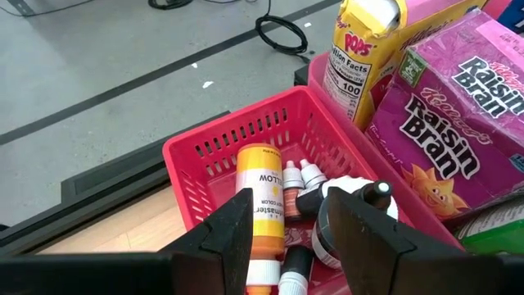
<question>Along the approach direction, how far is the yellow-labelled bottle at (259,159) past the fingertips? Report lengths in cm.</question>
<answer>7.8</answer>
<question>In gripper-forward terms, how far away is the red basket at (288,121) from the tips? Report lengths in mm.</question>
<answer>107</answer>
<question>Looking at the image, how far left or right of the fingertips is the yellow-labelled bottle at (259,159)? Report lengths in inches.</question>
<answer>left 0.6</answer>
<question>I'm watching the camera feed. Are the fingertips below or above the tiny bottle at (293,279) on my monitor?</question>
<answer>above</answer>
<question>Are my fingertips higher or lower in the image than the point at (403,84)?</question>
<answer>lower</answer>
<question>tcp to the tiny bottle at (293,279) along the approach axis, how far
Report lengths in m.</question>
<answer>0.020</answer>
